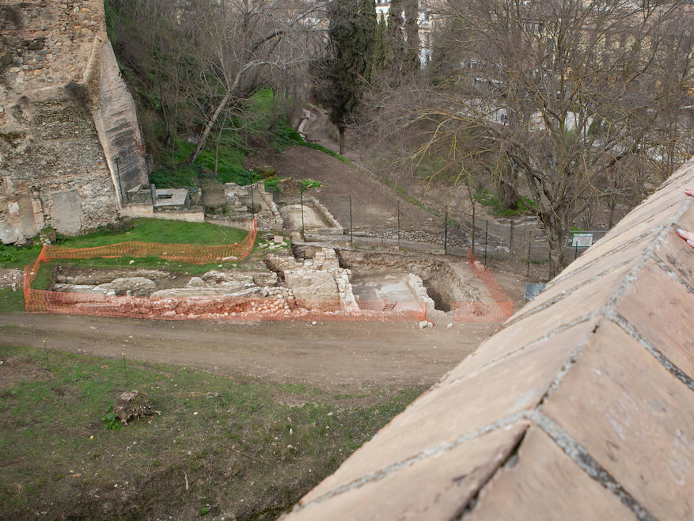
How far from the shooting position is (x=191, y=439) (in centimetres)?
997

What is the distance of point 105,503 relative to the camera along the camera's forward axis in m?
8.81

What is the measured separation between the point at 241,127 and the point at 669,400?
97.9 ft

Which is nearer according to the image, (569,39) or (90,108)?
(569,39)

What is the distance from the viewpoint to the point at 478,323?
612 inches

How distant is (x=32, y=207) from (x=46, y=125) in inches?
93.7

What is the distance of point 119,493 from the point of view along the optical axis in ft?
29.4

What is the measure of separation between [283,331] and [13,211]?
9.35 m

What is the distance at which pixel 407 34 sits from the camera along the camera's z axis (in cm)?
3262

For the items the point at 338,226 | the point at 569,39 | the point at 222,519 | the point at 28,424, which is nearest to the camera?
the point at 222,519

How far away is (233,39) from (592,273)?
25814 millimetres

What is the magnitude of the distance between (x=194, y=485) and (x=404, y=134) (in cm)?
1222

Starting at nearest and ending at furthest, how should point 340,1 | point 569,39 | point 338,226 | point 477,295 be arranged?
point 569,39, point 477,295, point 338,226, point 340,1

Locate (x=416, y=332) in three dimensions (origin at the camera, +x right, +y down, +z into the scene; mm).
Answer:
(1662, 1687, 14922)

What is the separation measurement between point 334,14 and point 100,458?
28400mm

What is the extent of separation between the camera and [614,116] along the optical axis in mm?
15961

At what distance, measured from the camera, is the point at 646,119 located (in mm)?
16217

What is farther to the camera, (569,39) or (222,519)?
(569,39)

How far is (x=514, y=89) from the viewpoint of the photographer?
642 inches

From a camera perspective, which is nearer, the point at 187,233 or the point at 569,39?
the point at 569,39

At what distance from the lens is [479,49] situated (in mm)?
17572

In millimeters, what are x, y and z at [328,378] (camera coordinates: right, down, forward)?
(-326, 2285, 12512)

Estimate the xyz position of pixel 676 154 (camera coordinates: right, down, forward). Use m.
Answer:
(8.53, -2.74, 15.58)
